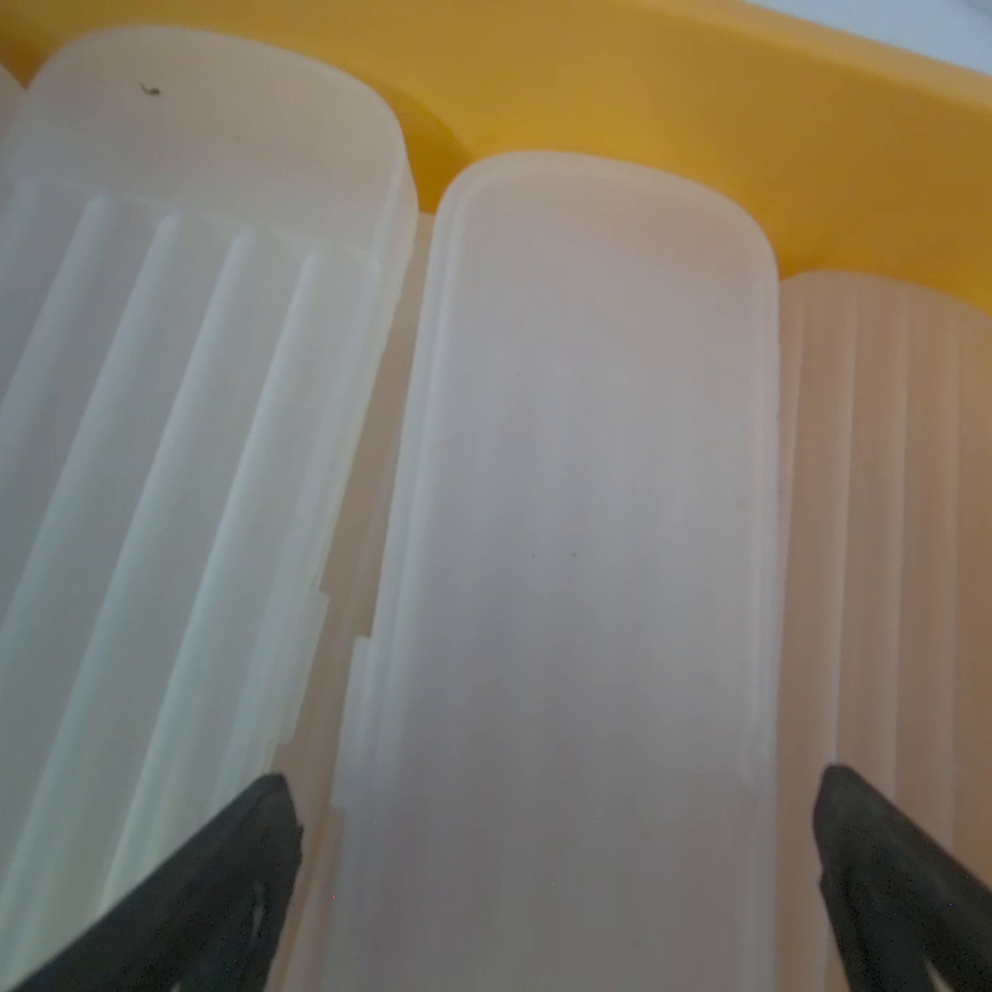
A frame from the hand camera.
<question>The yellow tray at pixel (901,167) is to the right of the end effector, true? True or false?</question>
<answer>true</answer>
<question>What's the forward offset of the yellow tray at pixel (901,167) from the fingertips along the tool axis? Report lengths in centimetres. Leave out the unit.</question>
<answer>8.1</answer>
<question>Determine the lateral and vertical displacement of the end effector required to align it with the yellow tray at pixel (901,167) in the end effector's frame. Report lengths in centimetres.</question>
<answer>right 7.9, up 9.2</answer>
